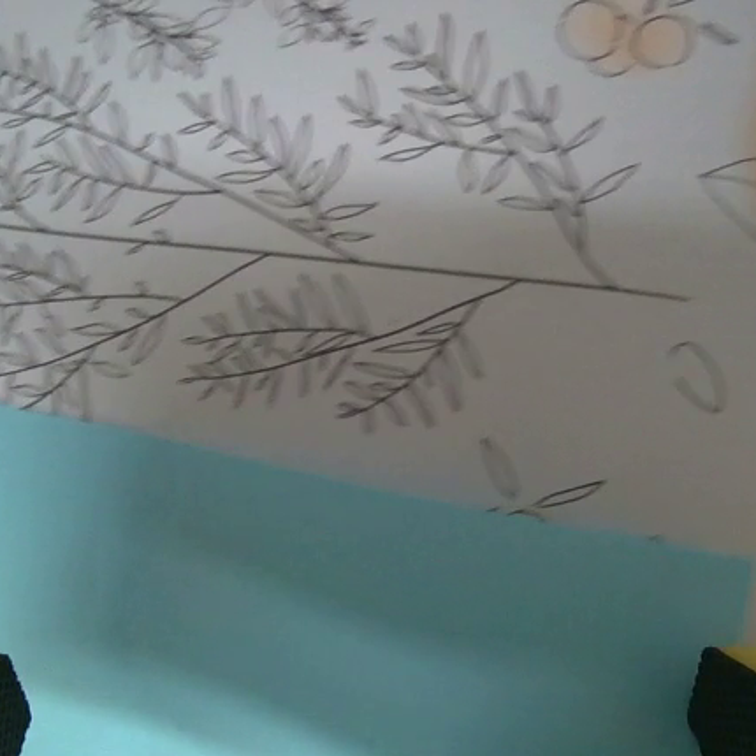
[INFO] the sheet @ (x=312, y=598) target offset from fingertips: Left: 7 mm, up: 1 mm, forward: 17 mm.
